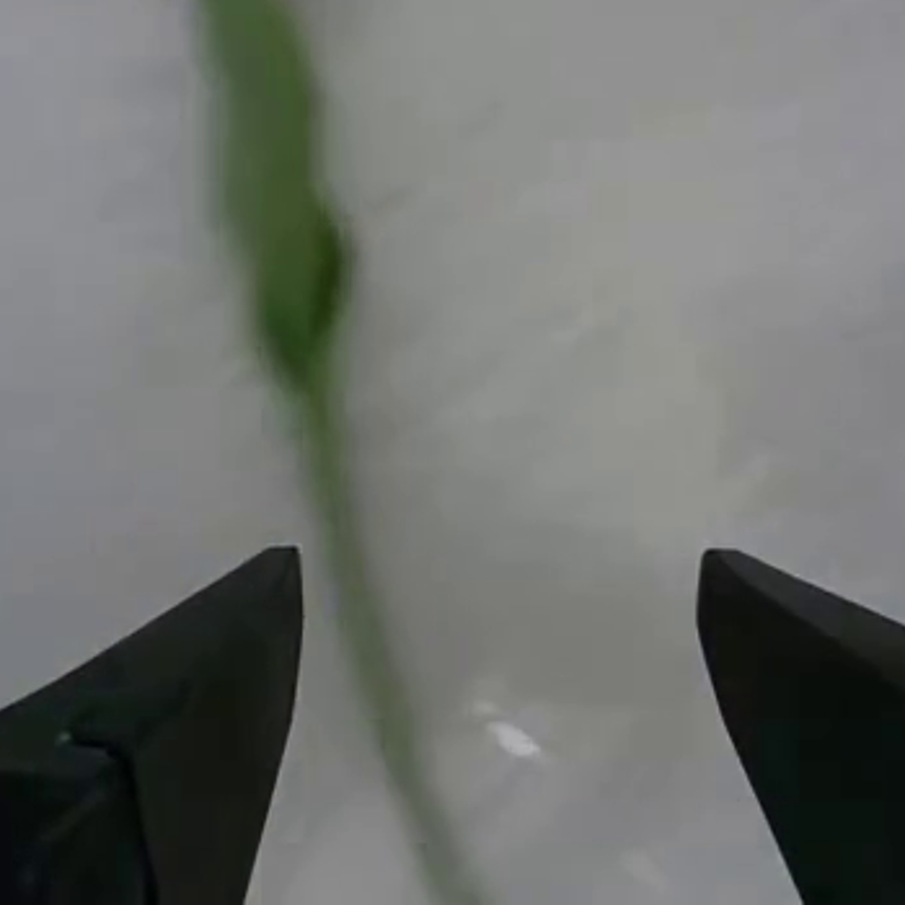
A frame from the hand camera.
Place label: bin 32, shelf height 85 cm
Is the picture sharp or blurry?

Mostly blurry

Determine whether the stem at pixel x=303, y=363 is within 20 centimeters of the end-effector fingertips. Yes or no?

yes

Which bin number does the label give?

The label gives bin 32.

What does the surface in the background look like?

It is pale grey with soft, blotchy patches of lighter and darker tone.

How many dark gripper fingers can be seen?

Two dark gripper fingers can be seen.

